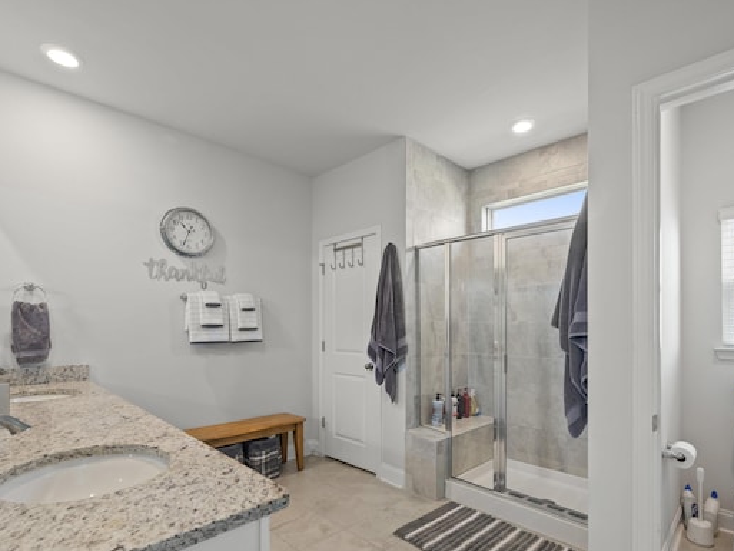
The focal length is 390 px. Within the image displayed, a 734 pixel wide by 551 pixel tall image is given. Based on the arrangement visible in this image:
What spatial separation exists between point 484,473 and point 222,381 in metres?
2.14

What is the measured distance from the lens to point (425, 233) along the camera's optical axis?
325 centimetres

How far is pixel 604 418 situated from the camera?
4.99 ft

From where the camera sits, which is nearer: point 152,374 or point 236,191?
point 152,374

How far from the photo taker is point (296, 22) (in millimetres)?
2000

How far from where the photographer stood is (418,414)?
3.09 metres

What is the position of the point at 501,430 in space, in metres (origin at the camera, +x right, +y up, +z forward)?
(0.99, -1.14, 2.82)

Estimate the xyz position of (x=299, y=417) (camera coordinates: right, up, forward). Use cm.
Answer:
(-58, -123, 342)

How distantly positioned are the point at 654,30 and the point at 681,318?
6.18 feet

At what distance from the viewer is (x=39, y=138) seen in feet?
8.44

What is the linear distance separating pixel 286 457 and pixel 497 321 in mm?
2111

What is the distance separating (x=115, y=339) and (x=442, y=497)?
255 cm

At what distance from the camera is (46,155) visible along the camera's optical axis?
2594mm

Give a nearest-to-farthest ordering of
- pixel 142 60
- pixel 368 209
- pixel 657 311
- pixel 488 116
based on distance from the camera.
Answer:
pixel 657 311, pixel 142 60, pixel 488 116, pixel 368 209

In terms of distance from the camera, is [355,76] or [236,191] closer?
[355,76]

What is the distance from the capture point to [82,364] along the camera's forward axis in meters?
2.63

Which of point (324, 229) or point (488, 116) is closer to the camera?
point (488, 116)

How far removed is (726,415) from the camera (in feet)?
7.56

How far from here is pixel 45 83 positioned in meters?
2.59

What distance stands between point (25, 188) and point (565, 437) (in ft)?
12.9

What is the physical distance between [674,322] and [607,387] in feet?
3.81

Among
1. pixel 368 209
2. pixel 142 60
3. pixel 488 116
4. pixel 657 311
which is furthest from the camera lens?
pixel 368 209

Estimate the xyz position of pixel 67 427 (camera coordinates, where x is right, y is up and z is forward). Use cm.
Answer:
(-103, -53, 140)
